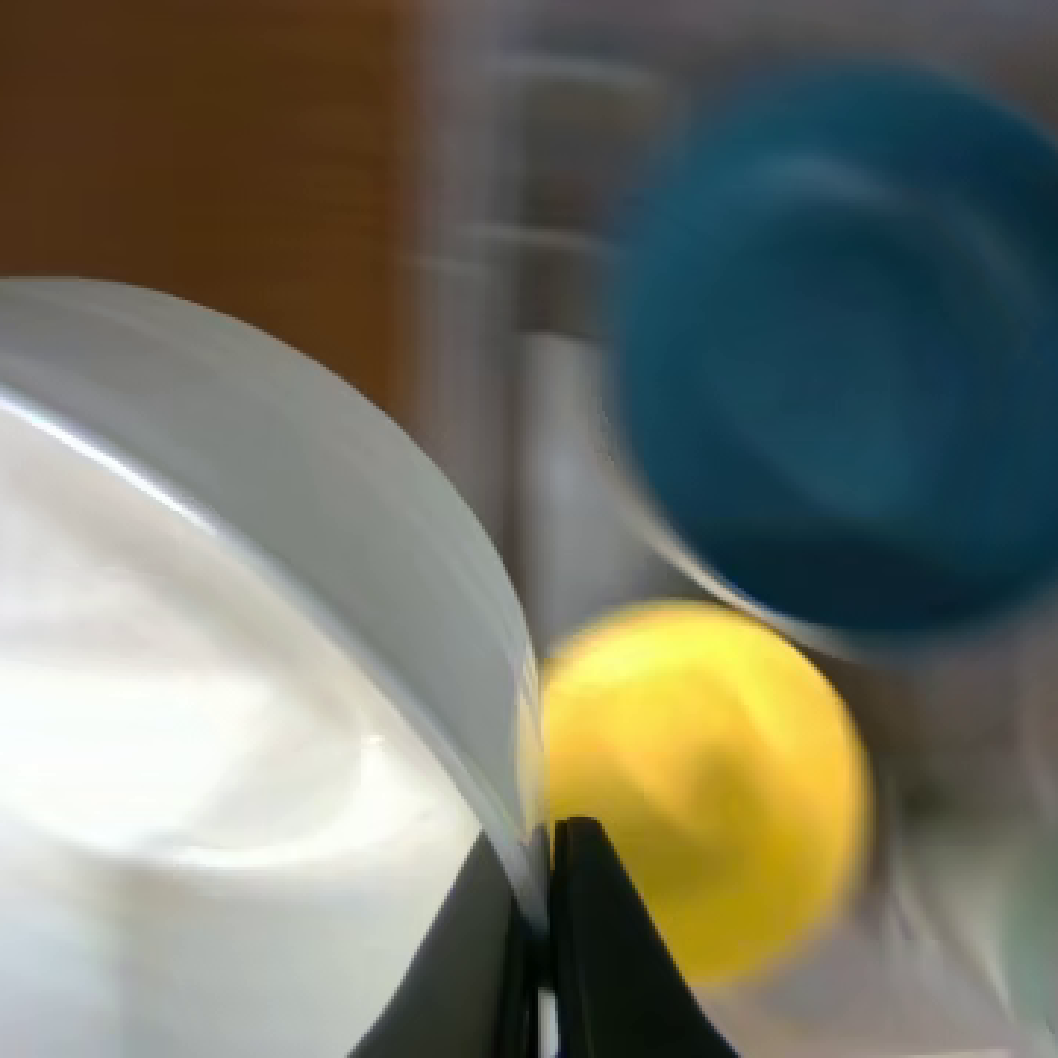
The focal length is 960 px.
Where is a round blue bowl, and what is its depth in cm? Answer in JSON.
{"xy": [886, 336], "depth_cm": 36.2}
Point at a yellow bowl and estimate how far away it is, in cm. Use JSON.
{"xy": [703, 747], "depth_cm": 34.5}
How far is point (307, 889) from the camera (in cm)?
13.8
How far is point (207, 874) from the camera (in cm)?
14.2
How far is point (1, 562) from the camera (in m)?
0.131
